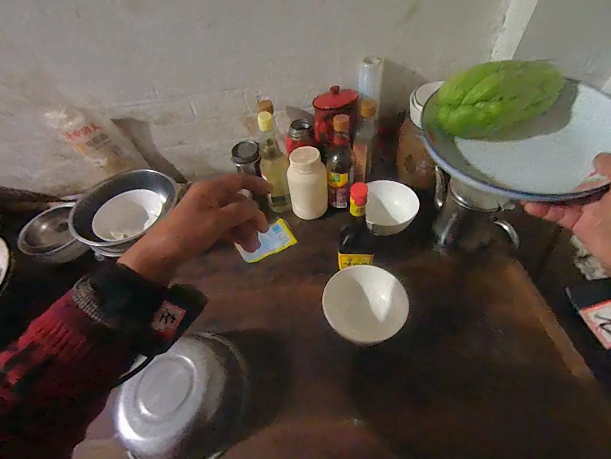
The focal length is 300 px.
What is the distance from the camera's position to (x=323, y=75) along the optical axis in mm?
630

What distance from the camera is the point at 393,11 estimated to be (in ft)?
1.815

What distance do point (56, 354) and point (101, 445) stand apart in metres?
0.393

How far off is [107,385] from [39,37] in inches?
22.50

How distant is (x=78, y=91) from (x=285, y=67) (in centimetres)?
40.8

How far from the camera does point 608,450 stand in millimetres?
369

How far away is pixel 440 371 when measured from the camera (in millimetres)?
503

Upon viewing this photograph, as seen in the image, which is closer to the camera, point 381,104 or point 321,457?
point 321,457

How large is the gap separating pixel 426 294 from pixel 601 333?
1.154ft

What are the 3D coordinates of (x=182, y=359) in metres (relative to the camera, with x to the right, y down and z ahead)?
(-0.179, 0.190, 0.433)

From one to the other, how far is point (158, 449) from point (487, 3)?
3.040 ft

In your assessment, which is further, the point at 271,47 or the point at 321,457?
the point at 271,47

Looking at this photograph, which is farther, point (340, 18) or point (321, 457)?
point (340, 18)

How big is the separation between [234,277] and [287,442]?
1.019ft

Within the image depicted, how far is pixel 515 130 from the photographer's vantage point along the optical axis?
0.308 metres

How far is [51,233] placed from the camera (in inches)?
27.32

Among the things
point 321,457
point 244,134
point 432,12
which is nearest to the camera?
point 321,457

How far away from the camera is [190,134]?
27.74 inches

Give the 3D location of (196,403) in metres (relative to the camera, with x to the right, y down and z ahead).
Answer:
(-0.153, 0.245, 0.419)

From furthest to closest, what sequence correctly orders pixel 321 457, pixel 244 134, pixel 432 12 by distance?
1. pixel 244 134
2. pixel 432 12
3. pixel 321 457

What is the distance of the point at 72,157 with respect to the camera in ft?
2.364

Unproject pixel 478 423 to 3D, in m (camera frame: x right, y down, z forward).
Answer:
(0.263, 0.295, 0.452)

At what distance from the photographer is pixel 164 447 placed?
1.323 feet
